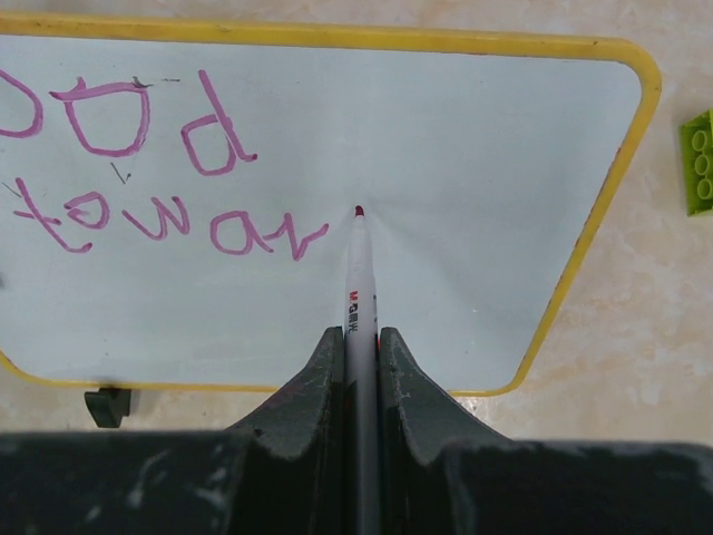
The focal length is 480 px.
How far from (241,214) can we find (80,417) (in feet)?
0.704

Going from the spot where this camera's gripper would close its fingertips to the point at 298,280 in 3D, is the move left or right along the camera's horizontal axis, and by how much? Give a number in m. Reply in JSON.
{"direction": "left", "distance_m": 0.030}

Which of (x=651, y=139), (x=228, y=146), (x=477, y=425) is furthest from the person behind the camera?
(x=651, y=139)

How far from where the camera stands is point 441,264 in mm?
211

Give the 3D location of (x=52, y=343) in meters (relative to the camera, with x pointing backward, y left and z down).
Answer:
(-0.266, 0.164, 0.041)

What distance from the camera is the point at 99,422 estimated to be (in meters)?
0.294

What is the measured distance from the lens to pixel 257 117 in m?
0.163

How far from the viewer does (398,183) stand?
180 mm

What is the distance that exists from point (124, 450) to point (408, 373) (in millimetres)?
73

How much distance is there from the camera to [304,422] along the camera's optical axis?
3.03 inches

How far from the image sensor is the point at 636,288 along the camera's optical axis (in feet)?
1.016

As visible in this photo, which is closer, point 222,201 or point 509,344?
point 222,201

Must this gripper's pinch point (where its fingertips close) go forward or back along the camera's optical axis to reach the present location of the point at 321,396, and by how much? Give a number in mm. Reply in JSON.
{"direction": "back", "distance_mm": 59}

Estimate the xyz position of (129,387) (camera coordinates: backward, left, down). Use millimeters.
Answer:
(-297, 138, 73)

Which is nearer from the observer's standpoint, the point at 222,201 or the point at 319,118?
the point at 319,118

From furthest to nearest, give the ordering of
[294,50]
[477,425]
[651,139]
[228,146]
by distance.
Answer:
[651,139], [228,146], [294,50], [477,425]

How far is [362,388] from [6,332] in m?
0.244

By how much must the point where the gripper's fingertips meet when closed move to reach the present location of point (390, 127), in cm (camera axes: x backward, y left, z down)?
(-1.4, -0.8, -6.9)

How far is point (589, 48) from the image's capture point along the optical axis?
14.0cm

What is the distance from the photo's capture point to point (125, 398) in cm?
30.7

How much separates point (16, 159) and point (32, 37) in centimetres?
5.2

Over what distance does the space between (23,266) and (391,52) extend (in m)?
0.190

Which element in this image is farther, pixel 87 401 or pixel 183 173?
pixel 87 401

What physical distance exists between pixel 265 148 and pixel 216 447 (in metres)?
0.150

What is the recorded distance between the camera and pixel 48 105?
165 mm

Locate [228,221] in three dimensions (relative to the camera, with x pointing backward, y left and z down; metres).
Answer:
(-0.198, 0.051, -0.019)

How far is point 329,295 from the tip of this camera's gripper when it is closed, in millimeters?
82
